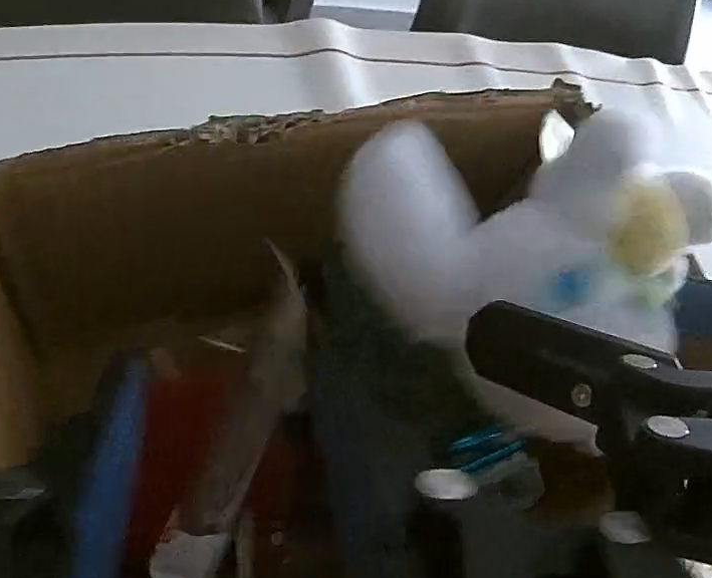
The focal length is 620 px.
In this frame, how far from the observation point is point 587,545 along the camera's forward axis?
0.256 feet

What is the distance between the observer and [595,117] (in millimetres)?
160

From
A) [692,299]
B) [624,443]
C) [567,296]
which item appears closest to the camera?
[624,443]

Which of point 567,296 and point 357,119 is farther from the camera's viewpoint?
point 357,119

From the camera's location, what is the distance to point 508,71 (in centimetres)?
46.9

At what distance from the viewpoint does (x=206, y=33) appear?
15.38 inches

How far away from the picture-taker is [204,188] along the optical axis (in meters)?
0.189

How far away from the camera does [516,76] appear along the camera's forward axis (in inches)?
18.50

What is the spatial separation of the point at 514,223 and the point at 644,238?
3.8 cm

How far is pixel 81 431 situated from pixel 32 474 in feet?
0.043

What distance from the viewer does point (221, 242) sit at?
225mm

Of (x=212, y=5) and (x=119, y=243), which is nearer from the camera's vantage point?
(x=119, y=243)

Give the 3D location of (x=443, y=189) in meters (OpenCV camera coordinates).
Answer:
(0.022, -0.024, 0.151)

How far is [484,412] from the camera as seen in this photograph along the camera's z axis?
168 millimetres

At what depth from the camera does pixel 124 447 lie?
9.3 cm

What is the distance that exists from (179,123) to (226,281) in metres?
0.144

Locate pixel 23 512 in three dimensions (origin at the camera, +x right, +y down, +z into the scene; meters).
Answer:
(-0.042, 0.031, 0.070)

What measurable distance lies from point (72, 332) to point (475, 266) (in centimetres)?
18.5

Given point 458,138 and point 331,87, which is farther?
point 331,87

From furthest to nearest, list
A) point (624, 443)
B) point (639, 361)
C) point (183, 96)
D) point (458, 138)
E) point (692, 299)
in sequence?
1. point (183, 96)
2. point (458, 138)
3. point (692, 299)
4. point (639, 361)
5. point (624, 443)

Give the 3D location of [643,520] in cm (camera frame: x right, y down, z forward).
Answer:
(4.3, 3.4, 7.9)

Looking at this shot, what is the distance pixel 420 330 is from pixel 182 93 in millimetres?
276

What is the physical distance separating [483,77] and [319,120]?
0.314 metres
